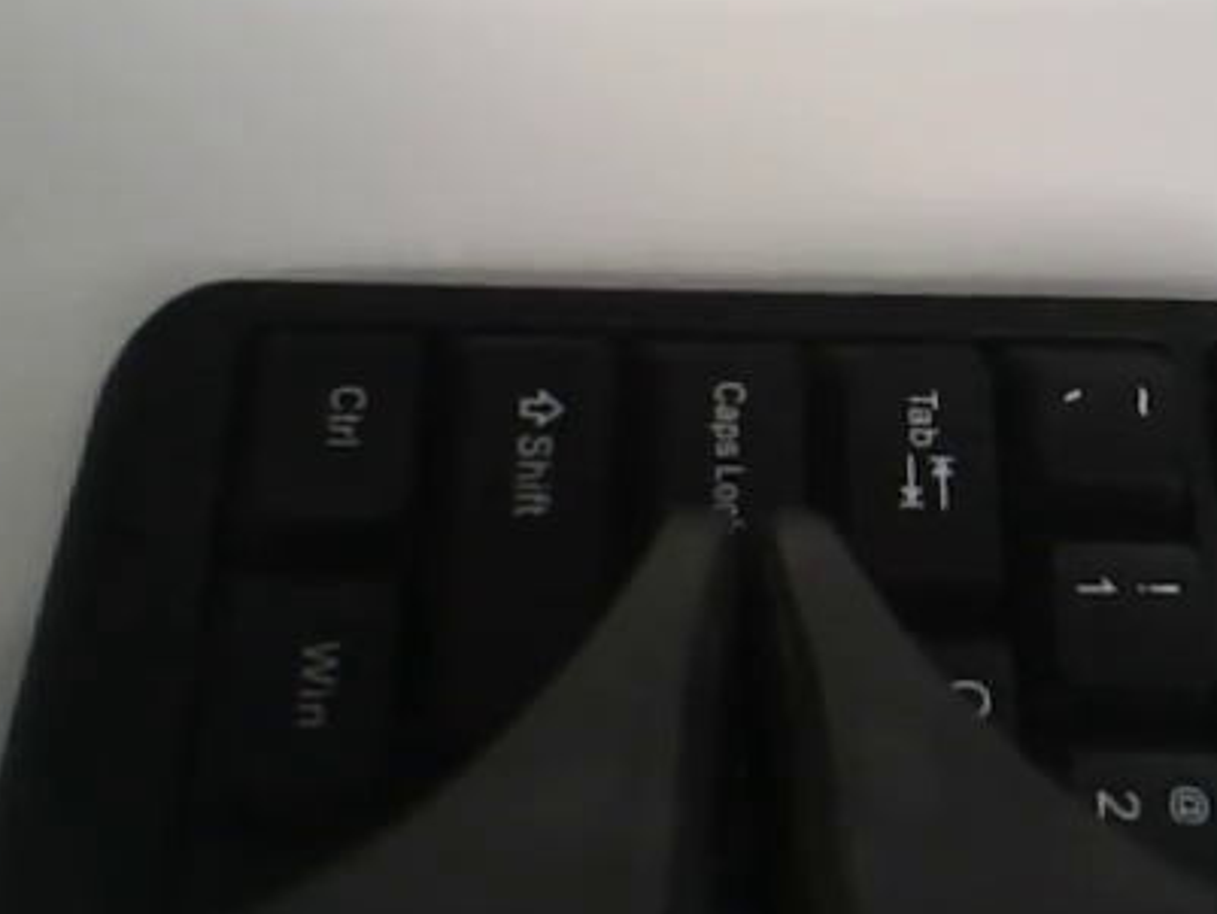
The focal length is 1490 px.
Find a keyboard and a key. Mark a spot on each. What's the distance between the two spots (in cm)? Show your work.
Keyboard: pixel (1176, 535), depth ≈ 14.7 cm
Key: pixel (921, 453), depth ≈ 14.8 cm
Gap in the image plane ≈ 2.6 cm
Depth gap = 14.8 - 14.7 = 0.1 cm
Distance = √(gap in the image plane² + depth gap²) = √(2.6² + 0.1²) = 2.6 cm
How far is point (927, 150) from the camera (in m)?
0.18
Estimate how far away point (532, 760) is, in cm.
7.8
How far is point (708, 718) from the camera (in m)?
0.09
